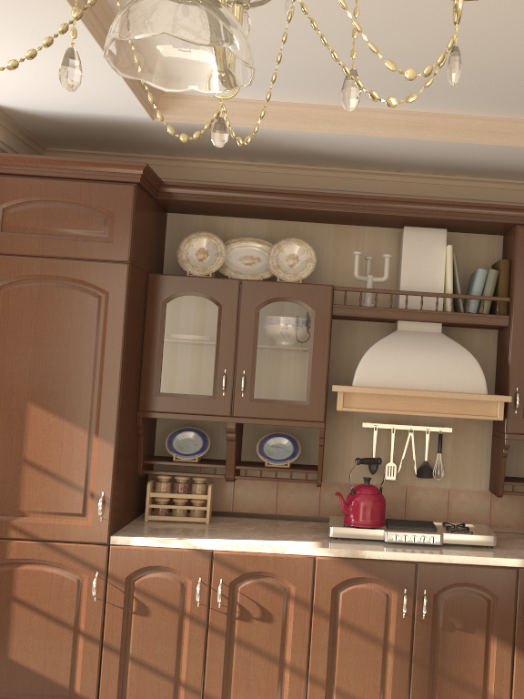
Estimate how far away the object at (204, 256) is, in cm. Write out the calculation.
Endpoints: (177, 254), (225, 254)
True span ≈ 21.8 cm
Apparent span = 225 − 177 = 48 px
Focal length ≈ 810 px
Distance = focal length × true span / apparent span = 810 × 21.8 / 48 = 367.9 cm
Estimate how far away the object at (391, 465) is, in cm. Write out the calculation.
Endpoints: (394, 428), (388, 480)
True span ≈ 24.4 cm
Apparent span = √((394 − 388)² + (480 − 428)²) = 52 px
Distance = focal length × true span / apparent span = 810 × 24.4 / 52 = 380.1 cm
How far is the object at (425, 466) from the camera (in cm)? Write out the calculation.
Endpoints: (426, 430), (426, 478)
True span ≈ 22.5 cm
Apparent span = 478 − 430 = 48 px
Distance = focal length × true span / apparent span = 810 × 22.5 / 48 = 379.7 cm
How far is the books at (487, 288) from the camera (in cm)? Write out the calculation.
Endpoints: (494, 269), (483, 313)
True span ≈ 21.2 cm
Apparent span = √((494 − 483)² + (313 − 269)²) = 45 px
Distance = focal length × true span / apparent span = 810 × 21.2 / 45 = 381.6 cm
